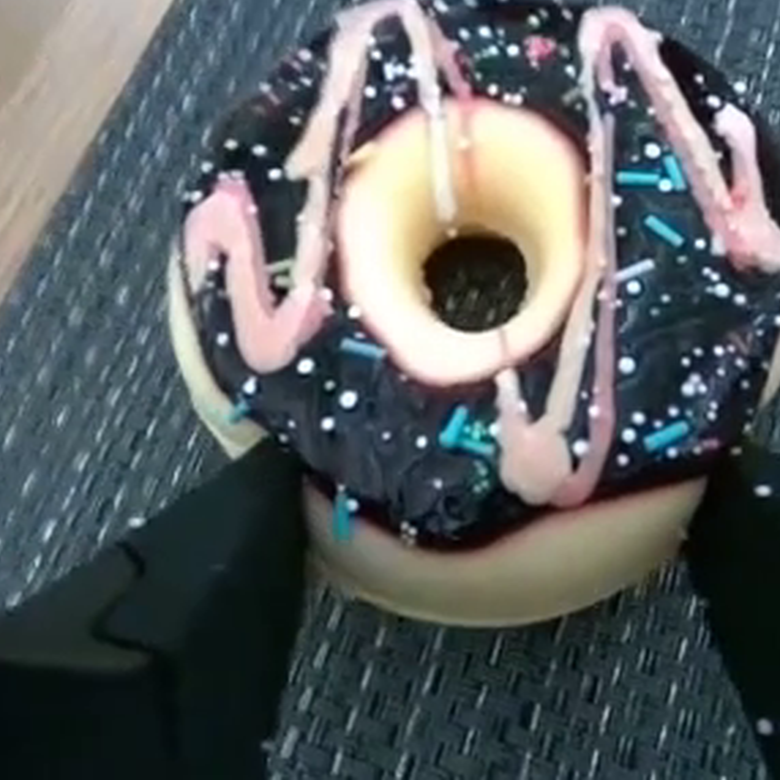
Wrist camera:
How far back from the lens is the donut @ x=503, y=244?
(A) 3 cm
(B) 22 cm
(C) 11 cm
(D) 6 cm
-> (C)
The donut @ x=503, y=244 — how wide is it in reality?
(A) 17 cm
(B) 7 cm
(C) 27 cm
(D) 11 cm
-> (B)
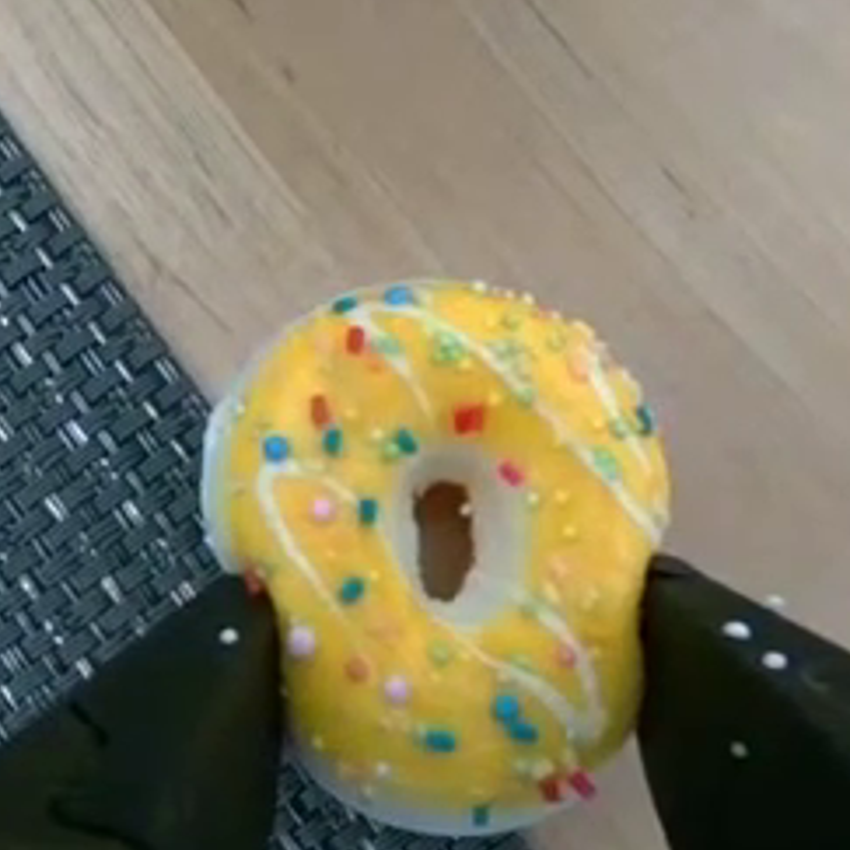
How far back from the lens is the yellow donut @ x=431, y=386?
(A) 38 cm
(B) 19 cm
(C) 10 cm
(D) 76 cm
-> (C)
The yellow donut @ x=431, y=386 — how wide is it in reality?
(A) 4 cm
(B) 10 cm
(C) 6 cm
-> (A)
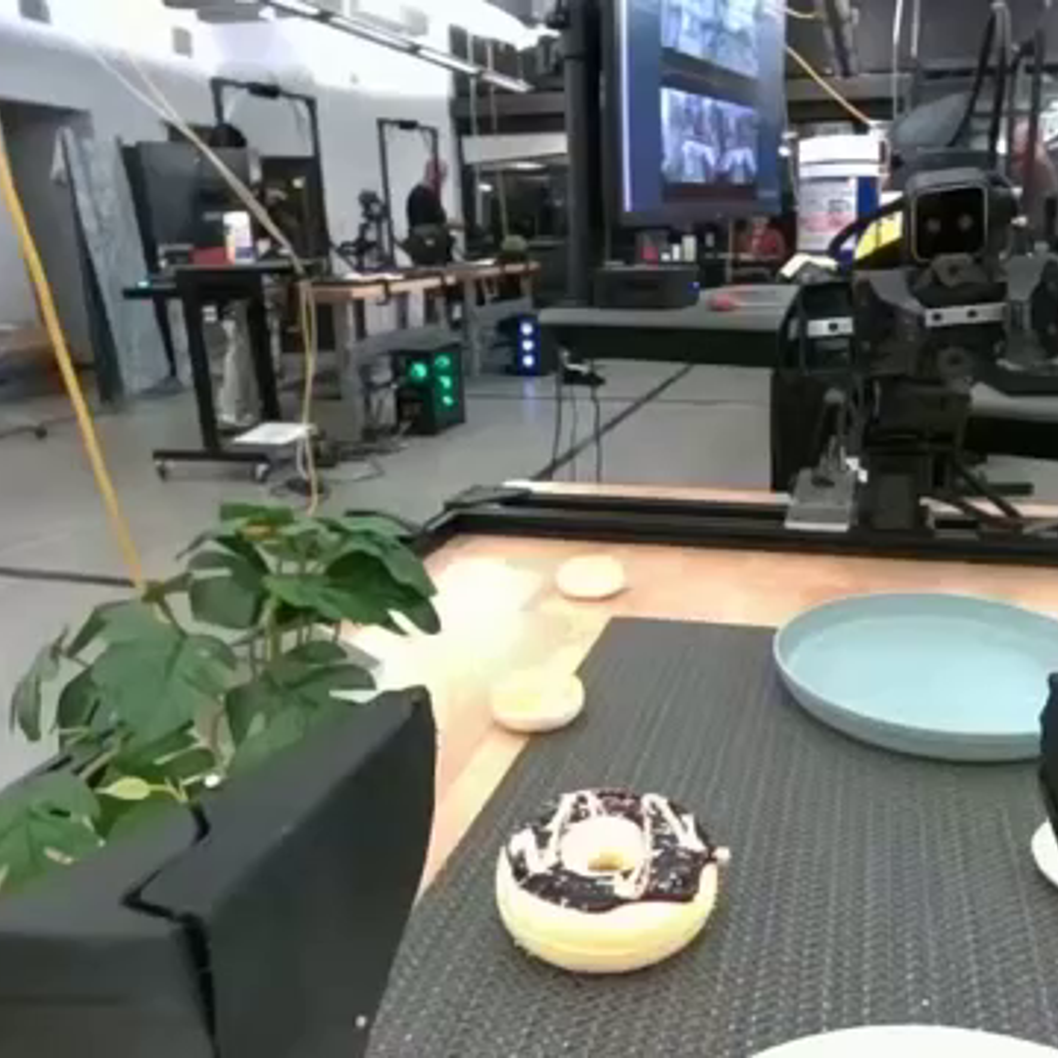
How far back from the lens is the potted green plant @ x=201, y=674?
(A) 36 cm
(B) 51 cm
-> (A)
